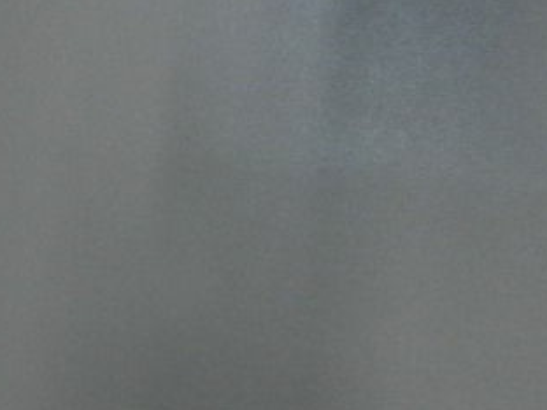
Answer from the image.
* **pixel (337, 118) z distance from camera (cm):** 35.5
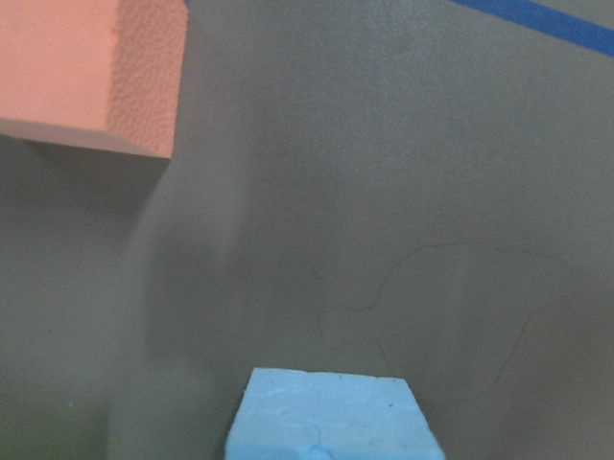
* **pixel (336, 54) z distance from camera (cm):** 17.7
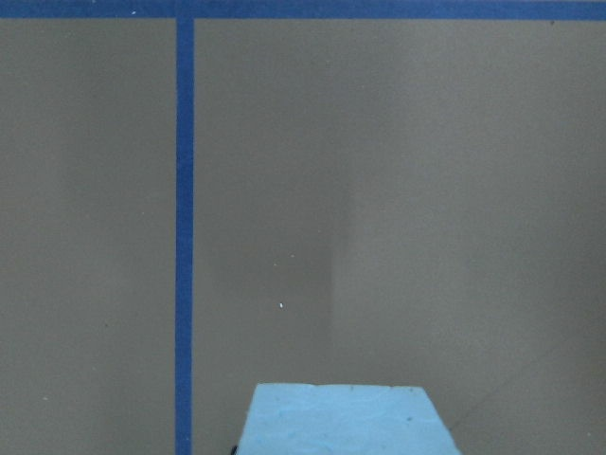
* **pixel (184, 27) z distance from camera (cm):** 24.2
